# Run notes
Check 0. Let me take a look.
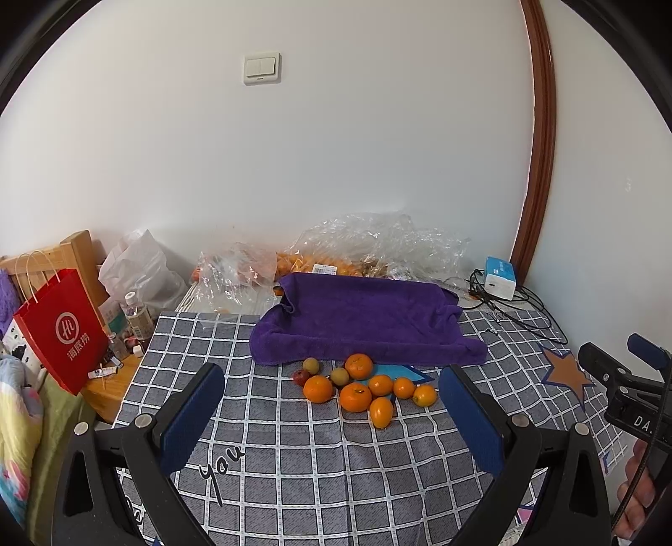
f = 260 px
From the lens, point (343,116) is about 511 millimetres away.
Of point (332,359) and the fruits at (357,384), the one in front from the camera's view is the fruits at (357,384).
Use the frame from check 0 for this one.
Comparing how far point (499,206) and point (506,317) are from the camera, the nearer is point (506,317).
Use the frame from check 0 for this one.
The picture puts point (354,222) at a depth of 620 millimetres.
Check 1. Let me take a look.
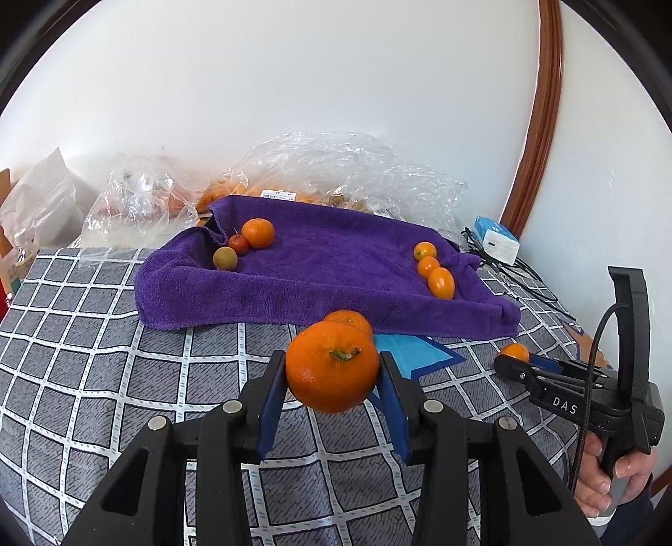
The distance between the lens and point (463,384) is 189 millimetres.
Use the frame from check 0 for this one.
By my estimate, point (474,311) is 530 millimetres from the camera.
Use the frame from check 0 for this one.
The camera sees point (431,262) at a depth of 630 millimetres.
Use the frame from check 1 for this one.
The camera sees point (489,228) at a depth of 469 millimetres.
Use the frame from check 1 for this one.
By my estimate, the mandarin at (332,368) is 94 millimetres from the camera.
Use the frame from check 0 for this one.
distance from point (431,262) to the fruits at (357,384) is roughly 428 millimetres
